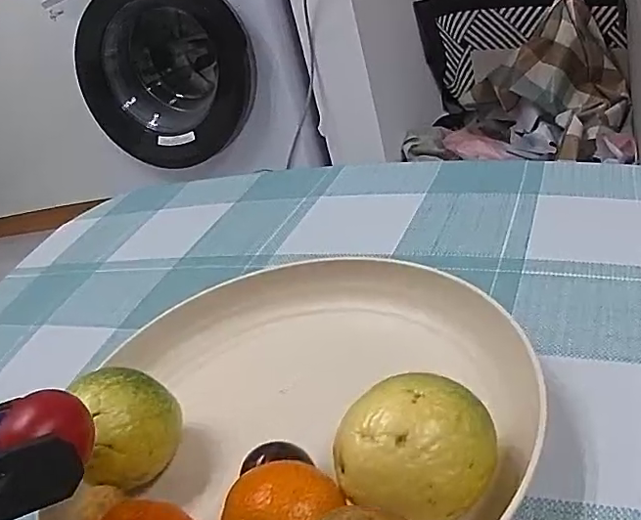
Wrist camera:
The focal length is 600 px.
Prompt: Please estimate how far the point at (595, 51) lies from the point at (145, 99).
A) 7 feet B) 4 feet
Response: B

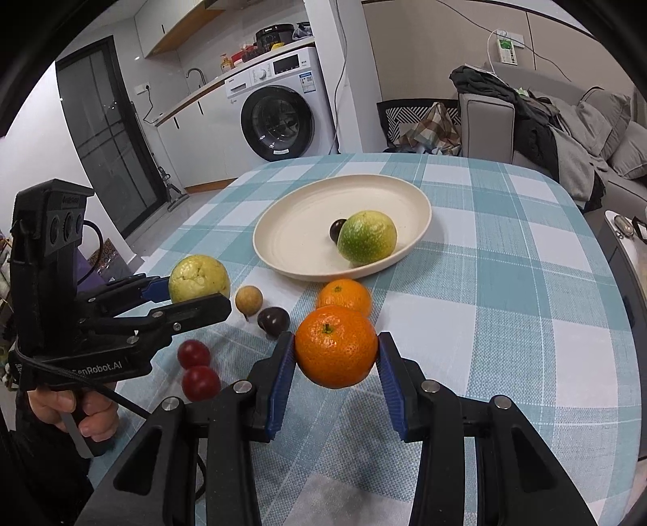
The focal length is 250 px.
Prompt: Please estimate how far the point at (235, 243) lies from the point at (200, 116).
A) 12 feet B) 6 feet
Response: B

